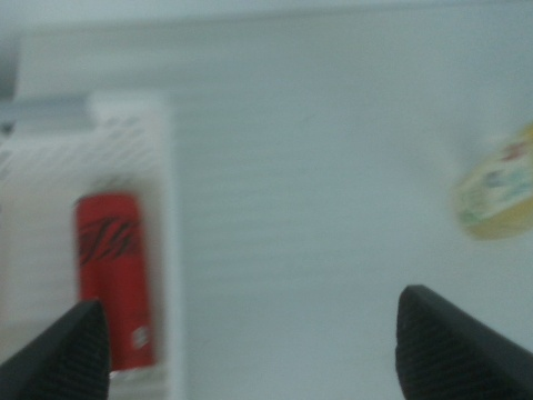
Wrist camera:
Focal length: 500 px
Question: Tell me whether the jaws would still fall short of the bottle @ 532,182 once pushed 0.12 m along their axis.
Answer: Yes

Question: Give the straight-line distance between the red can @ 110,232 and the tool tip.
Answer: Approx. 0.307 m

Question: How much lateral travel brings the tool tip in line with the bottle @ 532,182?
Answer: Right by 0.193 m

Question: Forward gap along the approach axis between gripper tips and the basket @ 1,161?
Answer: Approx. 0.274 m

Question: Which way is the basket from the fingertips, left or right, and how far?
Answer: Left by 0.187 m

